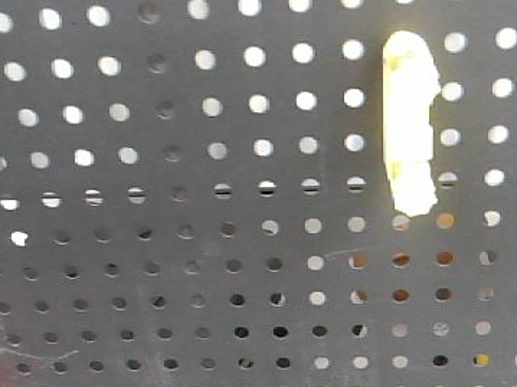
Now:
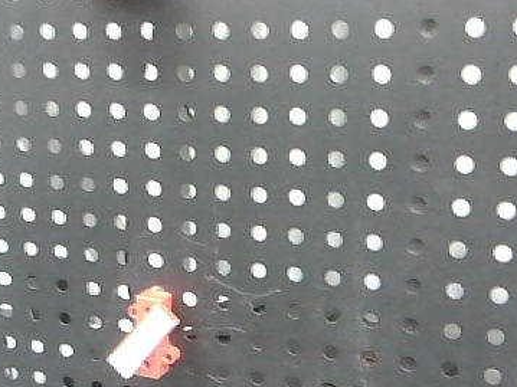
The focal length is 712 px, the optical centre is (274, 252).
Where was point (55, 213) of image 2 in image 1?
out of view
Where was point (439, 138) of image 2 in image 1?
[200, 208]
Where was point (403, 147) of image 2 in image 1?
[166, 219]
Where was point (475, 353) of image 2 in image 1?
[271, 377]
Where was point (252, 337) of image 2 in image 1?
out of view
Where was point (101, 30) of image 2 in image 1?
out of view
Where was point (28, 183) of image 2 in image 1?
out of view
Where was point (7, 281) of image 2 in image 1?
out of view
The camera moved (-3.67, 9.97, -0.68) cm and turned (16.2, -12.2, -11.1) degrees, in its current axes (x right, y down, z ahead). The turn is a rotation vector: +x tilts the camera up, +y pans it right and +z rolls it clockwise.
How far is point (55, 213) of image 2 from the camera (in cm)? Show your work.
In image 1: out of view, so can't triangulate
Estimated depth: about 33.0 cm
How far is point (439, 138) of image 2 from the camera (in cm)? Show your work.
In image 1: (200, 208)
Lens distortion: small
Corrected for the turn = (200, 208) rotated by (-16.2, 12.2, 11.1) degrees = (342, 413)
Disparity in y = 413 - 138 = 275 px
Pixels from centre = 413 - 252 = 161 px
Depth = (focal length * move down - pixels from centre * move ahead) / disparity = (712 * 9.97 - 161 * (-0.68)) / 275 = (7098.64 - (-109.48)) / 275 = 7208.12 / 275 = 26.2 cm
